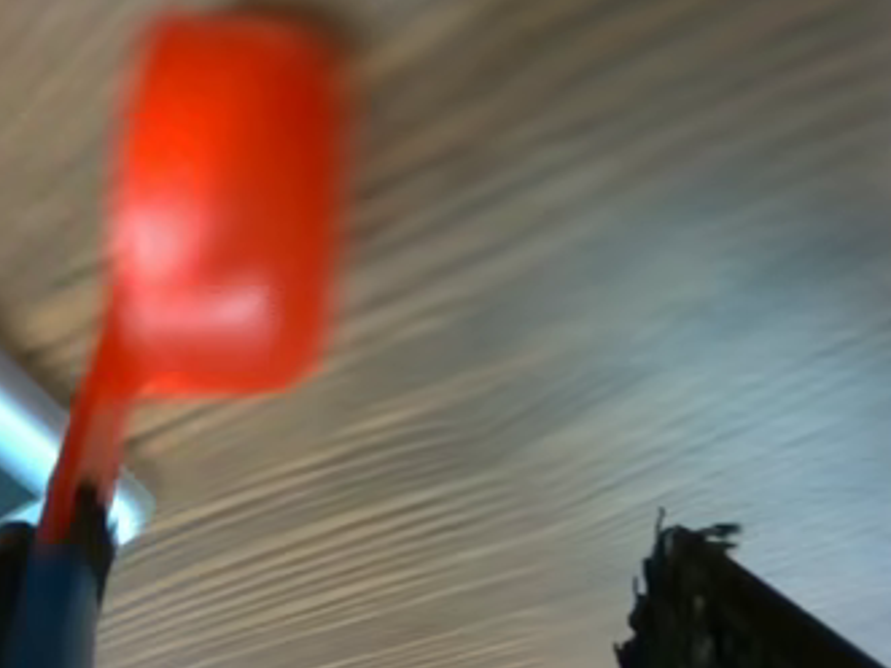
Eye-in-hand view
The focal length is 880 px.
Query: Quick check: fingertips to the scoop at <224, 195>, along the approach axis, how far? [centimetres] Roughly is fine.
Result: around 5 centimetres
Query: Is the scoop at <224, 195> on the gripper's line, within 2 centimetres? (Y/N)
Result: N
